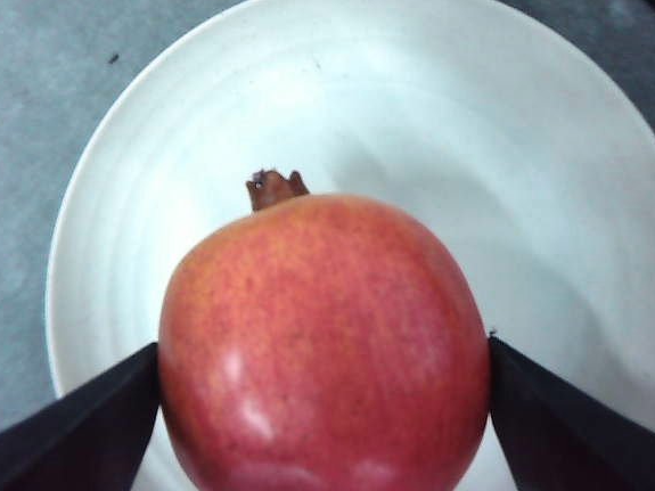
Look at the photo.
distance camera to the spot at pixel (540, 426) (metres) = 0.089
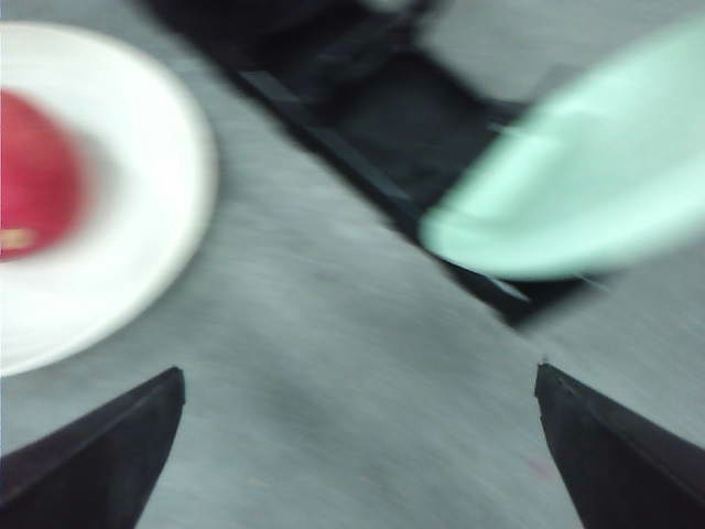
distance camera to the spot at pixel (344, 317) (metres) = 0.280
